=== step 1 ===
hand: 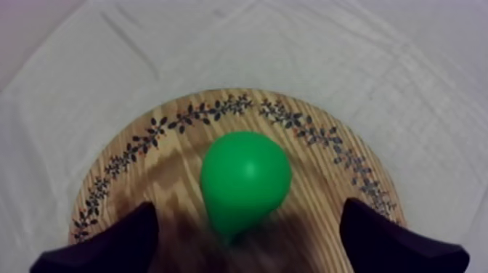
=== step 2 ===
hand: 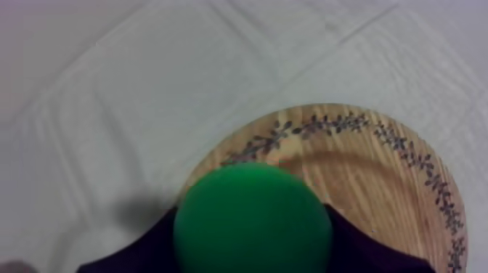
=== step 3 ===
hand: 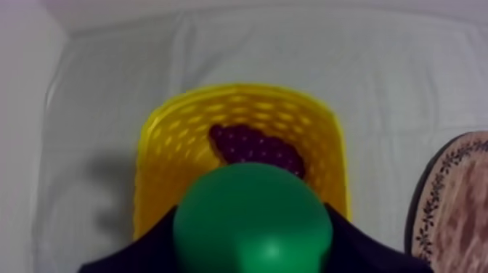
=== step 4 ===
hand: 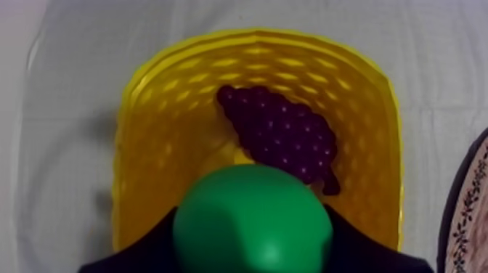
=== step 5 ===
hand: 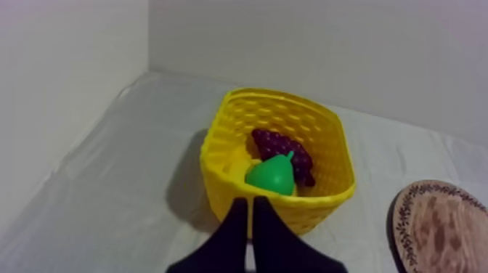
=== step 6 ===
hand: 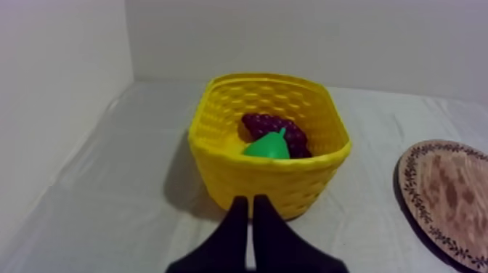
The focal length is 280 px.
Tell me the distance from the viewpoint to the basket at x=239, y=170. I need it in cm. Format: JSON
{"estimate_cm": 27.7}
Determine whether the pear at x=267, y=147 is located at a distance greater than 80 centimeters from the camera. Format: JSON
{"estimate": false}
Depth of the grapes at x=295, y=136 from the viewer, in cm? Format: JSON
{"estimate_cm": 43.5}
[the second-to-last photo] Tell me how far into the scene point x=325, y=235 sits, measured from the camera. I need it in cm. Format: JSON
{"estimate_cm": 36.9}
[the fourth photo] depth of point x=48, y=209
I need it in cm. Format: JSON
{"estimate_cm": 29.7}
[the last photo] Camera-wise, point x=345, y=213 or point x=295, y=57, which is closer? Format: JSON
{"estimate": "point x=345, y=213"}
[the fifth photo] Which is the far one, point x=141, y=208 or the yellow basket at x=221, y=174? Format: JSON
{"estimate": "point x=141, y=208"}
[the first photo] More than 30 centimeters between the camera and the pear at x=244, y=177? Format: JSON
{"estimate": false}
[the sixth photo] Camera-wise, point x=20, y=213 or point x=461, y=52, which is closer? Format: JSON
{"estimate": "point x=20, y=213"}
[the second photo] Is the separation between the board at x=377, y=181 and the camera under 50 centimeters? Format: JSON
{"estimate": true}
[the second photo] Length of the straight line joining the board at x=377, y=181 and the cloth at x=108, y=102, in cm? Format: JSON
{"estimate_cm": 33.6}
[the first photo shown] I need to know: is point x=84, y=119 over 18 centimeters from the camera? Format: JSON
{"estimate": true}
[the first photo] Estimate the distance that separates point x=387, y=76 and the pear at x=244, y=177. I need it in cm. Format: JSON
{"estimate_cm": 20.0}
